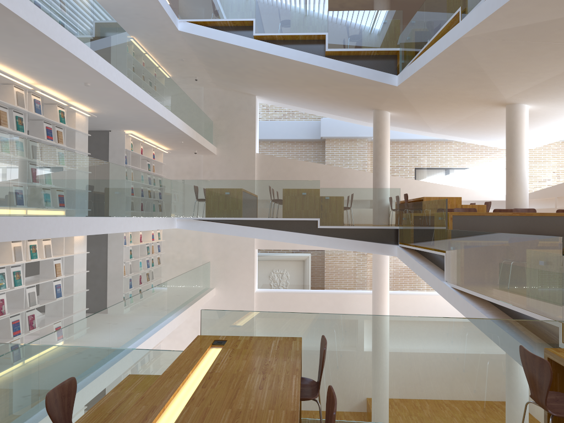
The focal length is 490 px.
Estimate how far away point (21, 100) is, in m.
6.55
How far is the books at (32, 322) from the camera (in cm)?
687.8
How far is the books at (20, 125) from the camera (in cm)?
655.5
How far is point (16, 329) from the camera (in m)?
6.49
